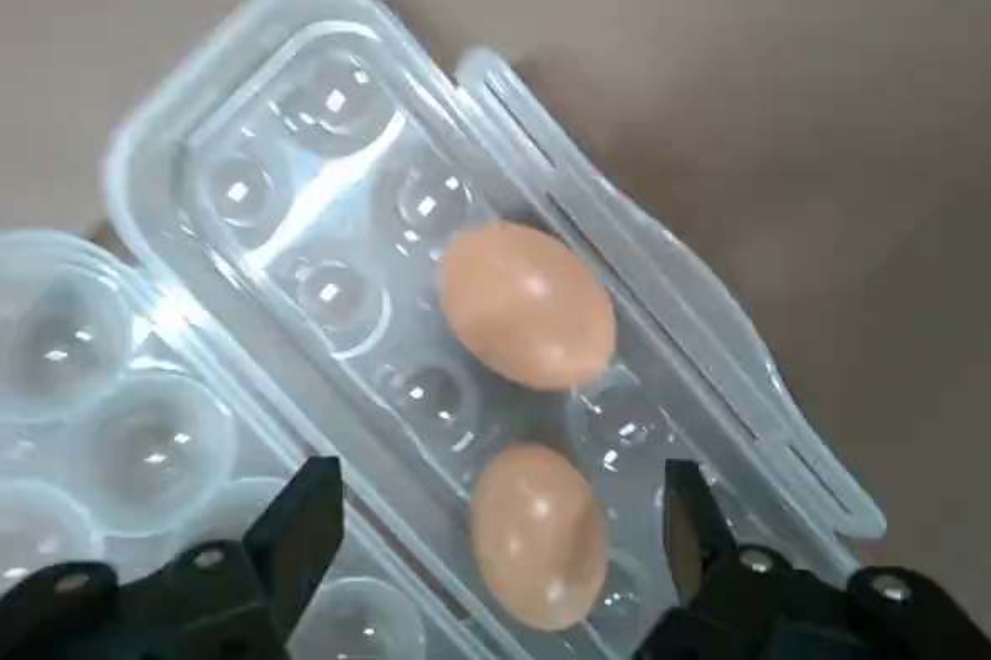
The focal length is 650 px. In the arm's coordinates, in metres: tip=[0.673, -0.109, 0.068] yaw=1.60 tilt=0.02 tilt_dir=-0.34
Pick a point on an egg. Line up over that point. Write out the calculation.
Egg: pixel (524, 303)
Going straight down, the gripper lands at: (520, 387)
Gap right in the image ≈ 0.003 m
Gap up in the image ≈ 0.036 m
Image right, in the arm's axes = (cos(yaw), sin(yaw)) = (cos(1.60), sin(1.60)) = (-0.029, 1.000)
Image up, in the arm's axes = (-sin(yaw), cos(yaw)) = (-1.000, -0.029)
Move = gap right · image right + gap up · image up = 0.003 · (-0.029, 1.000) + 0.036 · (-1.000, -0.029) = (-0.036, 0.002) m
Goal = tip + move = (0.673, -0.109) + (-0.036, 0.002) = (0.637, -0.107) m
Length of the move = √((-0.036)² + 0.002²) = 0.036 m
Lined up before moving (within 0.02 m)? 0.036 ≥ 0.02, so no
